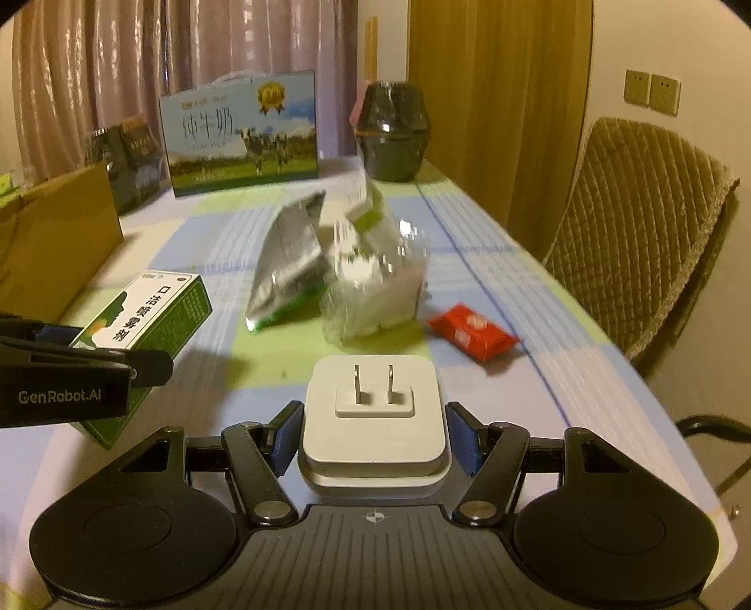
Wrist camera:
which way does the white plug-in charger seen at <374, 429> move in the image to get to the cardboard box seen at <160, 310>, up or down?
up
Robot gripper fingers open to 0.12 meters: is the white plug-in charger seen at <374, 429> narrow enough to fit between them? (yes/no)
yes
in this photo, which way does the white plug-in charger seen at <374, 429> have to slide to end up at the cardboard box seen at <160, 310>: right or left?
left
